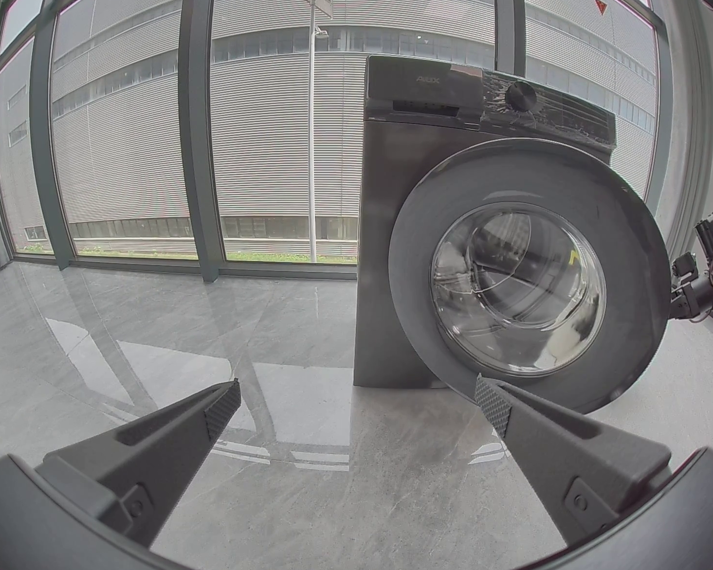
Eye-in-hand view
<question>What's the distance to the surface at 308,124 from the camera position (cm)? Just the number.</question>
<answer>101.6</answer>
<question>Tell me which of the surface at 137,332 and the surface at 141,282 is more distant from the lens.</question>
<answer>surface at 141,282</answer>
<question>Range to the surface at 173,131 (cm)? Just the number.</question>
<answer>98.1</answer>
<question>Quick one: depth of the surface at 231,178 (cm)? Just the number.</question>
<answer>113.9</answer>
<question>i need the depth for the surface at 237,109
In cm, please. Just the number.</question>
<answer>96.4</answer>
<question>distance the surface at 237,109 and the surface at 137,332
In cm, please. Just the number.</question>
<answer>111.6</answer>
